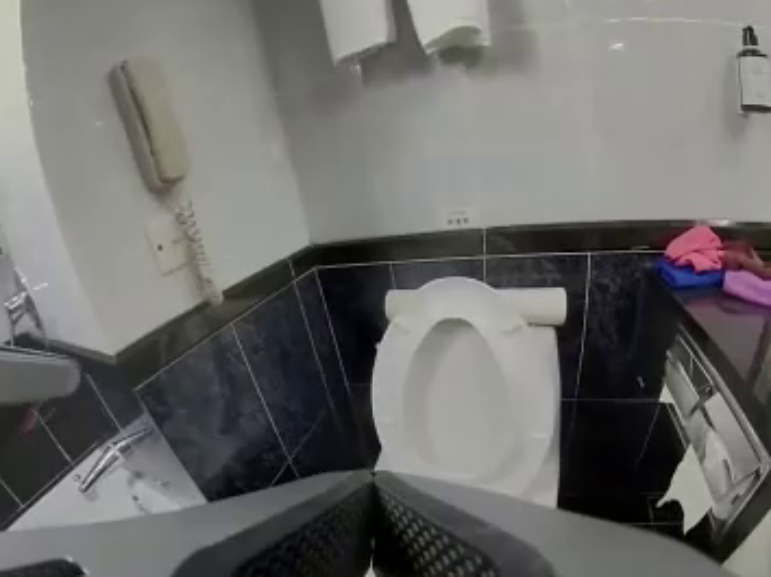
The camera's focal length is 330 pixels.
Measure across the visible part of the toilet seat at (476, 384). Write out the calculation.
Real size ≈ 35.1 cm
Endpoints: (374, 364), (558, 400)
Size in the image = sqrt((558 - 374)^2 + (400 - 364)^2) = 187 px
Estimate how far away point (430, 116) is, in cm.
64.3
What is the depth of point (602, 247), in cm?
62.0
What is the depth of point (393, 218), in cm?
77.6
